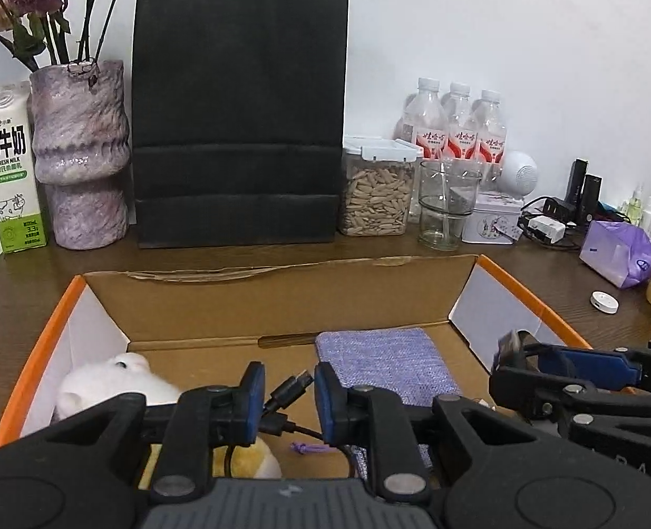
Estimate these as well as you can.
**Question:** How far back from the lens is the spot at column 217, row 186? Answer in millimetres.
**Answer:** Somewhere near 459 millimetres.

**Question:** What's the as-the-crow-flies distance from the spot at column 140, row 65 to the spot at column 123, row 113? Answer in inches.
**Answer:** Roughly 3.1 inches.

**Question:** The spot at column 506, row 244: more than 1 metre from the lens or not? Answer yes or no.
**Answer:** no

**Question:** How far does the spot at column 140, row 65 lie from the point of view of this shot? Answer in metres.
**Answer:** It's 0.376 metres away.

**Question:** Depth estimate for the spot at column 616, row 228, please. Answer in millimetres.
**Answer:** Estimated at 477 millimetres.

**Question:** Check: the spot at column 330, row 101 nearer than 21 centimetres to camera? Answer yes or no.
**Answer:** no

